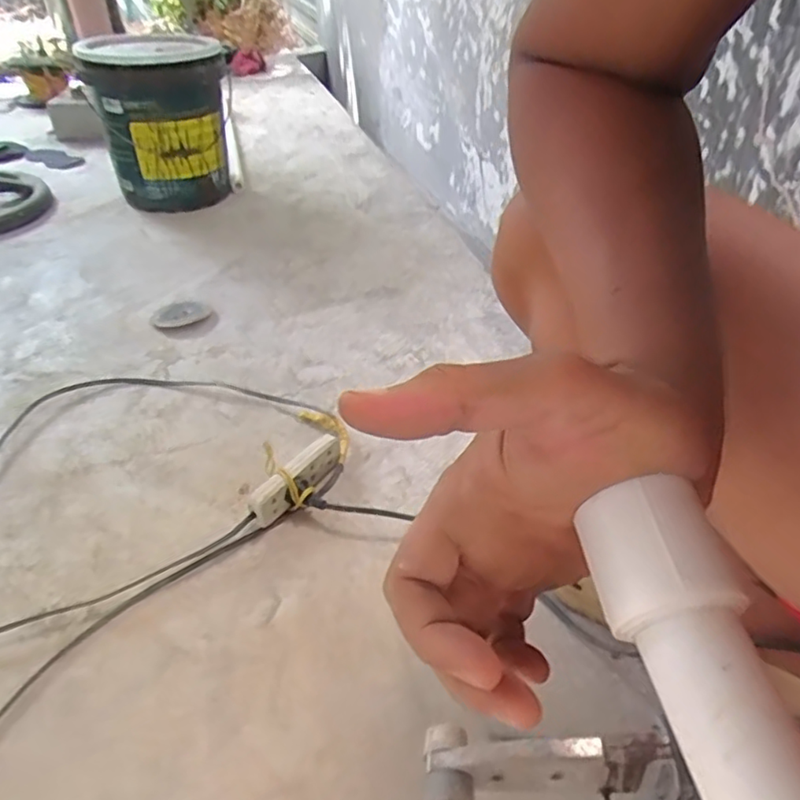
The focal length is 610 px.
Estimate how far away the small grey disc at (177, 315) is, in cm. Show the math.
Opposite edges: (150, 321), (211, 307)
True size ≈ 11.2 cm
Size in pixels = √((211 − 150)² + (321 − 307)²) = 63 px
Distance from the camera = focal length × true size ÷ size in pixels = 610 × 11.2 ÷ 63 = 108.4 cm
